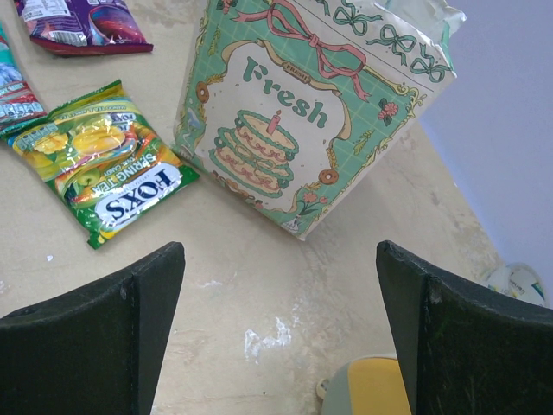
[INFO] distance camera to pixel (105, 216): 34.7 cm
[INFO] farther one between pixel (80, 333) and pixel (308, 342): pixel (308, 342)
[INFO] pixel (264, 143) depth from viewpoint: 33.4 cm
